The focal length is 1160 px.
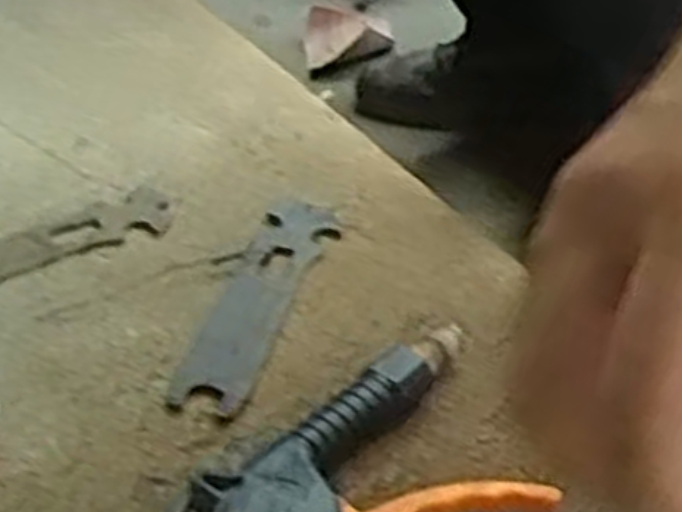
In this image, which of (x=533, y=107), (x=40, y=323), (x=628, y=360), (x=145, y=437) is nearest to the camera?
(x=628, y=360)

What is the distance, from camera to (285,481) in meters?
0.390

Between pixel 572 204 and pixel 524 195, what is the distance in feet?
3.148

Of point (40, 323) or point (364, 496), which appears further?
point (40, 323)

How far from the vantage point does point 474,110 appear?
1244 mm

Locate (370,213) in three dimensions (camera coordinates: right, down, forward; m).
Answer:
(0.014, -0.020, 0.550)

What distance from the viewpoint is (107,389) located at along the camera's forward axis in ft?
1.478

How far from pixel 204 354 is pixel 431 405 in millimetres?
92

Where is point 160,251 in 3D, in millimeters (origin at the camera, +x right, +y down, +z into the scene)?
(-81, -2, 521)

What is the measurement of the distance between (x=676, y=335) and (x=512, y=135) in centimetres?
101.0

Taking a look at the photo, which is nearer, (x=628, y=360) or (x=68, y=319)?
(x=628, y=360)

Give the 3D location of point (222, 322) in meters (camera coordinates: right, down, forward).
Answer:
(-0.049, 0.027, 0.477)

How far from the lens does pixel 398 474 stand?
1.373ft

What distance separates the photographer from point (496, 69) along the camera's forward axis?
1.239 meters

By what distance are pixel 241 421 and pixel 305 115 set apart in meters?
0.230

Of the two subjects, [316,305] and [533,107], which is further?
[533,107]

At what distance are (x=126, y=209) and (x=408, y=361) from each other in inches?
6.99

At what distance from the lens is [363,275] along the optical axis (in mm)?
516

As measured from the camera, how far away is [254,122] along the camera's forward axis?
2.021 feet

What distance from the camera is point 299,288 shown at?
1.641 ft

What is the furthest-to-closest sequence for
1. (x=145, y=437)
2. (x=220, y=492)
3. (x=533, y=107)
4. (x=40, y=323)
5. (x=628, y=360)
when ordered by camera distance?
(x=533, y=107)
(x=40, y=323)
(x=145, y=437)
(x=220, y=492)
(x=628, y=360)

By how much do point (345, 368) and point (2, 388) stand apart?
0.136 m

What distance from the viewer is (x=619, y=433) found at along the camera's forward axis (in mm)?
225
